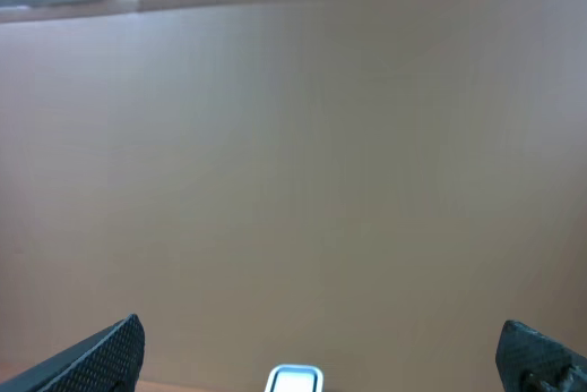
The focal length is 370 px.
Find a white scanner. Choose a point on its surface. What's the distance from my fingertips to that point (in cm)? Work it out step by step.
Where the fingertips would meet: at (320, 337), depth ≈ 9.5 cm
White scanner: at (292, 389), depth ≈ 57.9 cm
Ahead = object depth − fingertip depth = 57.9 − 9.5 = 48.4 cm
Right of the fingertips ≈ -4.5 cm
Down from the fingertips ≈ 26.0 cm
Distance = √(ahead² + right² + down²) = √(48.4² + (-4.5)² + 26.0²) = 55.1 cm
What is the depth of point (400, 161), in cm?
60.7
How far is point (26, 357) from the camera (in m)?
0.80
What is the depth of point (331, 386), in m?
0.65
